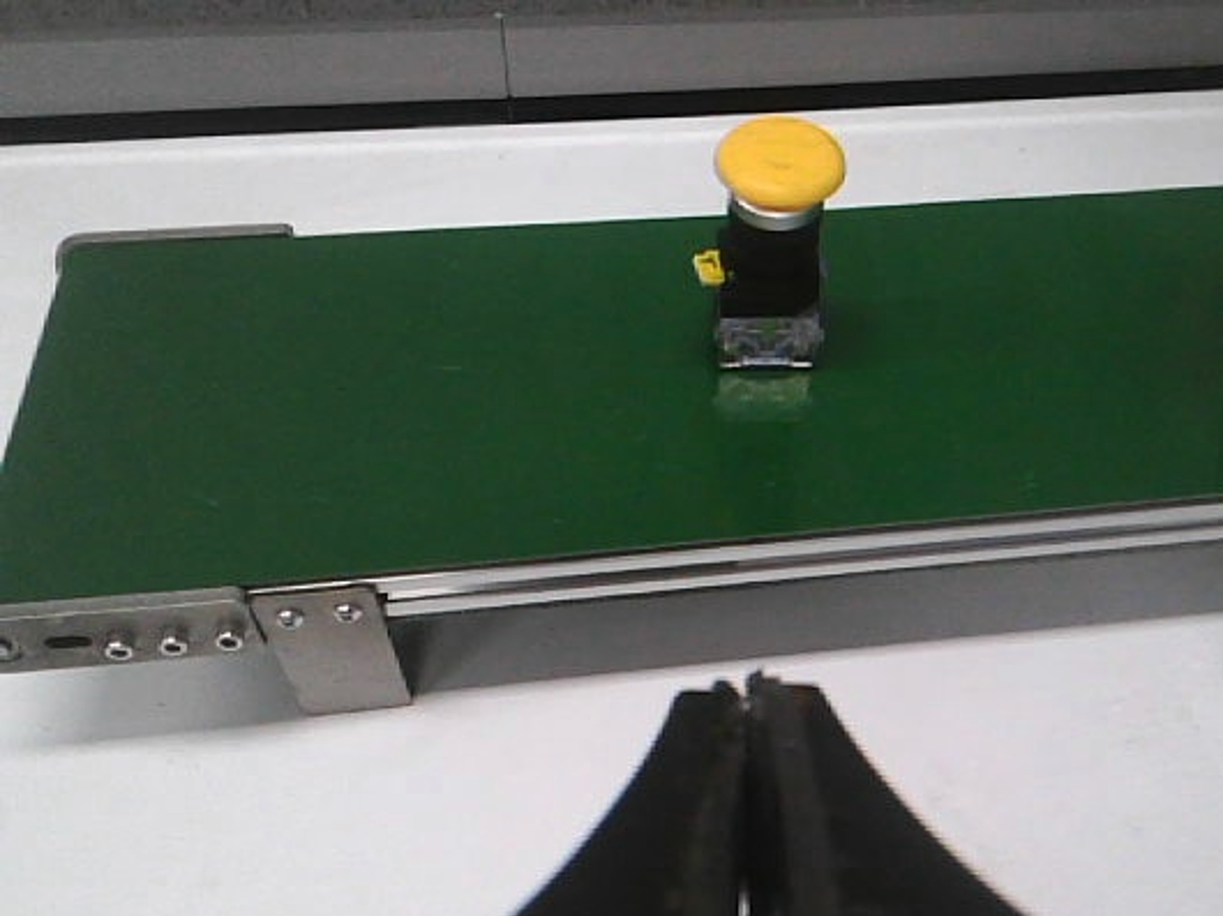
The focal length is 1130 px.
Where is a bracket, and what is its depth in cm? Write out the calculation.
Pixel: (335, 644)
Edges: (281, 664), (388, 630)
Span in the image = √((388 − 281)² + (664 − 630)²) = 112 px
Real span ≈ 3.5 cm
Depth = focal length × real span ÷ span in the image = 1130 × 3.5 ÷ 112 = 35.3 cm
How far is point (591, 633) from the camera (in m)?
0.394
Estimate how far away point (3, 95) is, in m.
0.528
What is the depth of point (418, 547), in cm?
32.6
